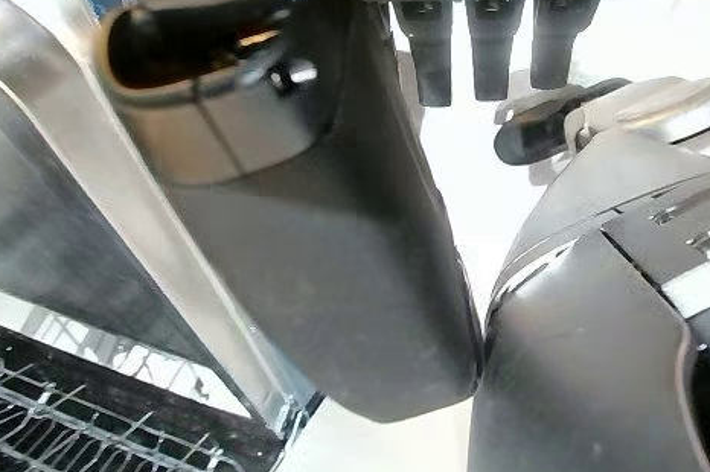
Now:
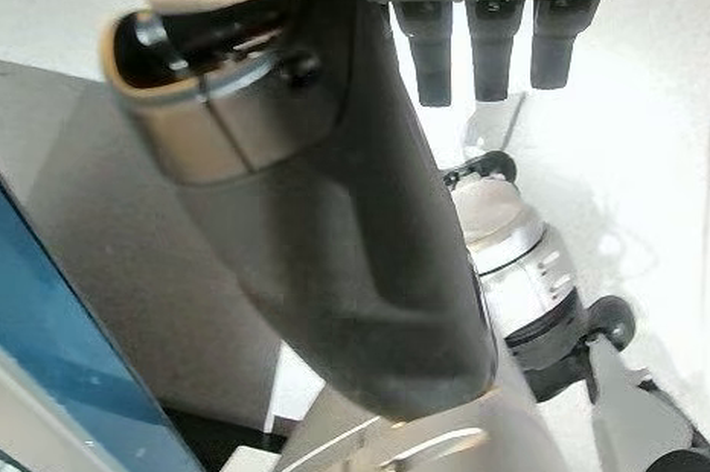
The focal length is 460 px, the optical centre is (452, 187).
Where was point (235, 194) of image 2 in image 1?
on the gripper
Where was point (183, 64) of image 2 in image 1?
on the gripper
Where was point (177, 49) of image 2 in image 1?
on the gripper
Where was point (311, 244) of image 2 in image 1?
on the gripper
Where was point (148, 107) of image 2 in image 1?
on the gripper
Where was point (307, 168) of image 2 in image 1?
on the gripper
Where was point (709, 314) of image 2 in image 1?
out of view
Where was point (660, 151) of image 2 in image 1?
out of view
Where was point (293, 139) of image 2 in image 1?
on the gripper
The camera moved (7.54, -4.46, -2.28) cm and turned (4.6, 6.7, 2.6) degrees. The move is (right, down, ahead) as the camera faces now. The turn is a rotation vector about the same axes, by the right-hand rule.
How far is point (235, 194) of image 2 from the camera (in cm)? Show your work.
Match in image 1: it moves with the camera, so can't triangulate
Depth by eye: about 5.8 cm
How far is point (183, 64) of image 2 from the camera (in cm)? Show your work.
Match in image 1: it moves with the camera, so can't triangulate
Depth by eye: about 5.2 cm
